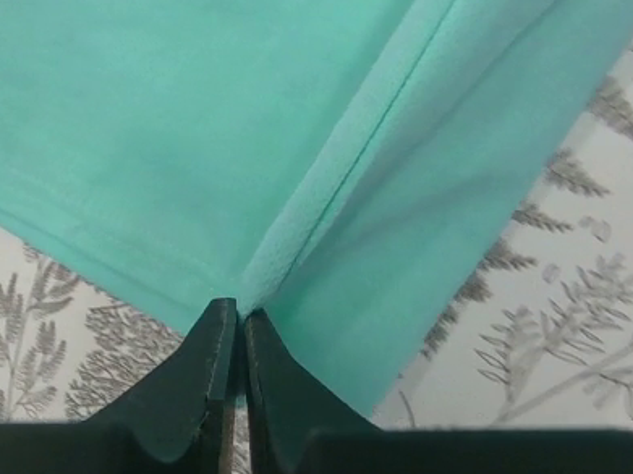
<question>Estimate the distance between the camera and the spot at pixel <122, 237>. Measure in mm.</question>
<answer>199</answer>
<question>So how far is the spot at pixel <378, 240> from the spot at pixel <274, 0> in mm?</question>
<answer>75</answer>
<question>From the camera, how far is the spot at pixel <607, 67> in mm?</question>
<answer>171</answer>
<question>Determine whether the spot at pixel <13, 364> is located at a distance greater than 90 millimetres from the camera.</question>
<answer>yes</answer>
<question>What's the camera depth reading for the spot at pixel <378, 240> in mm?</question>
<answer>167</answer>
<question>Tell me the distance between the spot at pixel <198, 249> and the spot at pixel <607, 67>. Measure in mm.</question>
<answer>123</answer>
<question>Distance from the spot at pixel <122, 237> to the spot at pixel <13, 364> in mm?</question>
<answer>68</answer>
